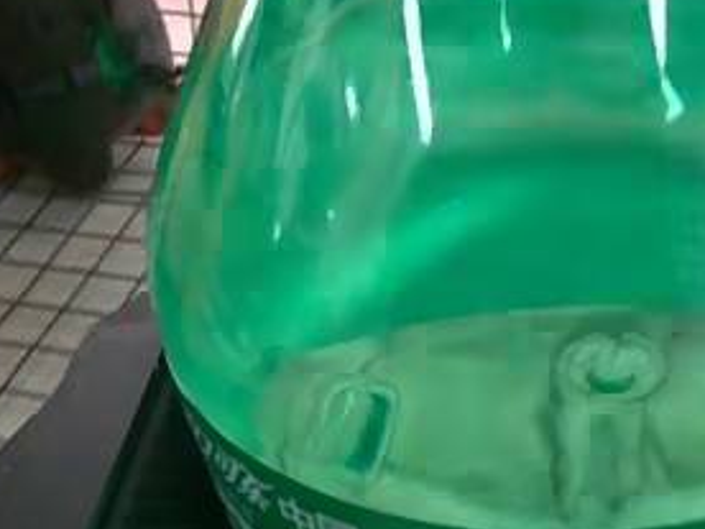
Q: What's the camera depth reading for pixel <44, 497>?
A: 66 mm
Q: Camera distance of pixel <182, 461>?
A: 73 mm
Q: What is the depth value of pixel <205, 402>?
A: 64 mm
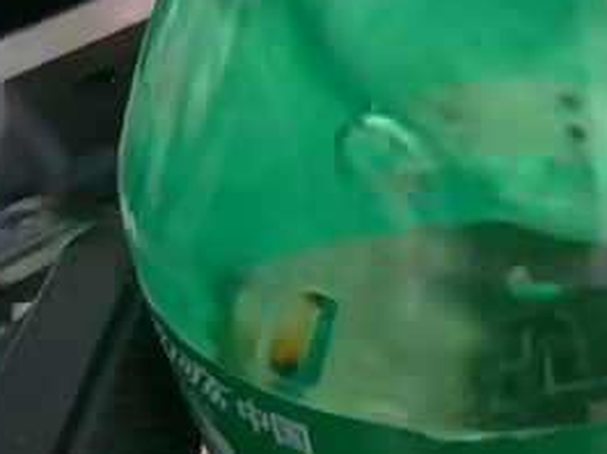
Q: What's the camera depth reading for pixel <161, 53>?
A: 65 mm
Q: Camera distance of pixel <312, 406>?
A: 59 mm
Q: What is the depth value of pixel <72, 368>?
A: 67 mm
